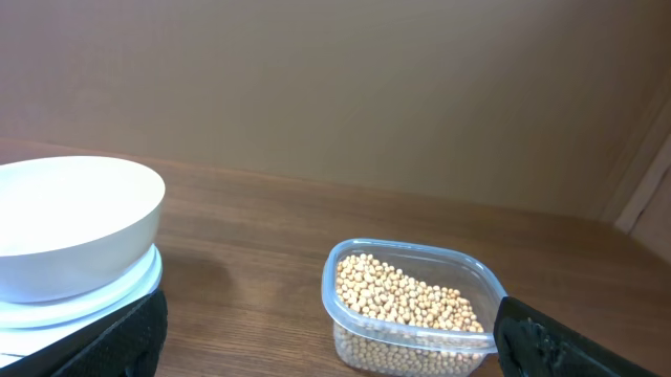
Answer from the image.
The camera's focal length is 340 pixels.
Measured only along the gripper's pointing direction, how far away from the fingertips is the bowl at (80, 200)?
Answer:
24.3 cm
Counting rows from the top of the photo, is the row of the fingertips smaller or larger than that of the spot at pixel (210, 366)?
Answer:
smaller
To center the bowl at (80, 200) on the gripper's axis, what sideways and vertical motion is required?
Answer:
left 26.7 cm; down 8.8 cm
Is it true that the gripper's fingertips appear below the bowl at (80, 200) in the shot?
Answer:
yes
